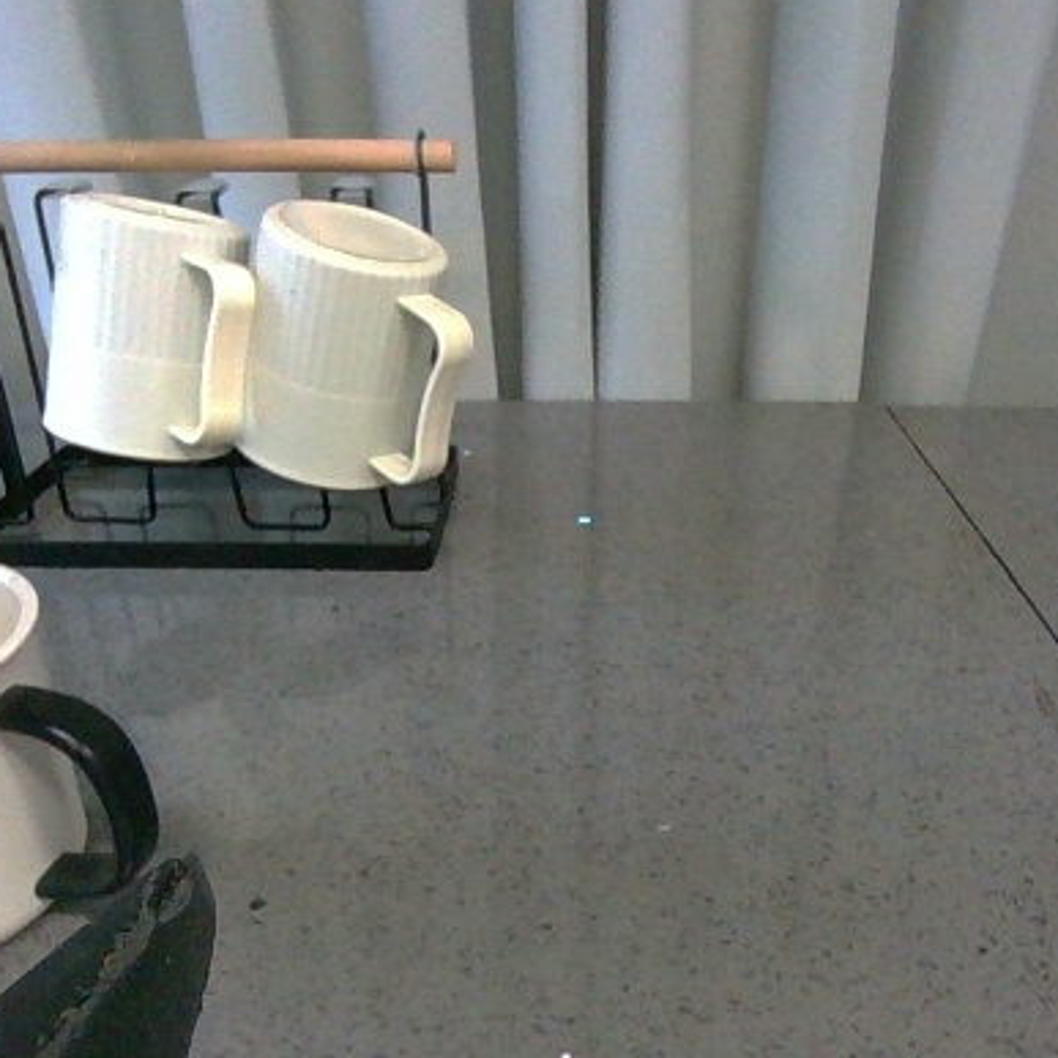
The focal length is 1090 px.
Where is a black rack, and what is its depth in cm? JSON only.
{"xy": [88, 509], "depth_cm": 57.8}
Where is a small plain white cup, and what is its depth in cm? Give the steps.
Pixel: (151, 307)
Edge pixels: (141, 457), (160, 203)
Apparent span = √((160 - 141)² + (457 - 203)²) = 255 px
True span ≈ 10.4 cm
Distance = focal length · true span / apparent span = 1090 · 10.4 / 255 = 44.5 cm
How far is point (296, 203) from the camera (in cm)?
44.8
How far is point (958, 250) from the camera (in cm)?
69.0
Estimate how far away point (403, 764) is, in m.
0.381
